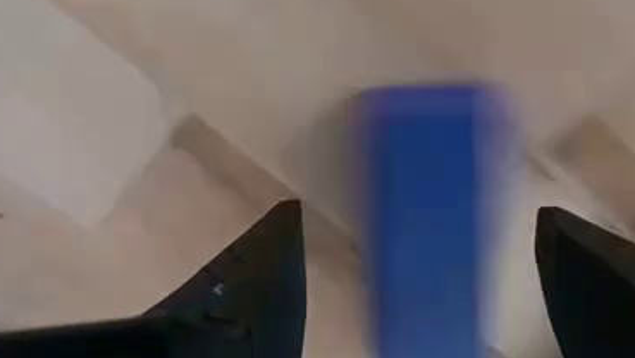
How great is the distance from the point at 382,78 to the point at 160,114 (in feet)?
0.15

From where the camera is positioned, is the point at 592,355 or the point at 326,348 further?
the point at 326,348

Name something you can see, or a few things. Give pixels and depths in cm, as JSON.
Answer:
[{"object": "purple block", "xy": [429, 252], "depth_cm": 12.1}]

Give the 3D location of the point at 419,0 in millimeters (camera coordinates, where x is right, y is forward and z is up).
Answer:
(18, 96, 32)

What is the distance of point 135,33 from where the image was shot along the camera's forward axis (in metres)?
0.11

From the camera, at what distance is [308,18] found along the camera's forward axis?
10.2 cm

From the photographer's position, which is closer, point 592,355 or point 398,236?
point 592,355

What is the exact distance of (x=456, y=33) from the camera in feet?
0.32

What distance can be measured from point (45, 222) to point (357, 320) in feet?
0.25

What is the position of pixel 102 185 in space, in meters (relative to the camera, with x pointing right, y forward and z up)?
(-0.047, 0.131, -0.001)

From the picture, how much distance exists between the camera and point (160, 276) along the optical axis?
0.468 feet

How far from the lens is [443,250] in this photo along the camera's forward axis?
0.12 m

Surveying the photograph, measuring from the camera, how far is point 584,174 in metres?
0.11

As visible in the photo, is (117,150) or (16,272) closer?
(117,150)

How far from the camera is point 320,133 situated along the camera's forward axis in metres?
0.11

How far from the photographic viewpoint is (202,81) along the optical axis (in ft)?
0.37

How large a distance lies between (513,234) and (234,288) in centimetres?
6.7
